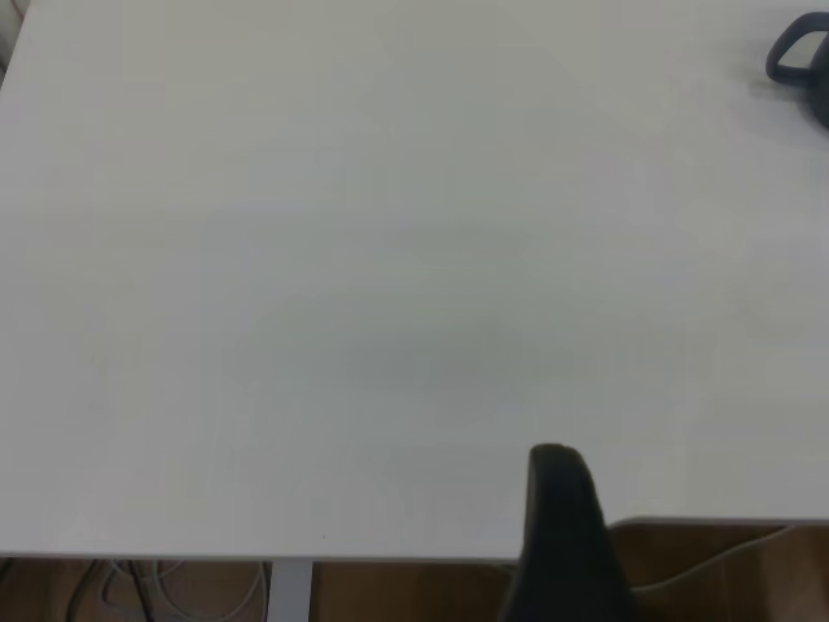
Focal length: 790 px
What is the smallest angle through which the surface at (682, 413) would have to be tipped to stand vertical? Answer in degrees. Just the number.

90

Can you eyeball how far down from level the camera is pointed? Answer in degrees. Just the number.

63

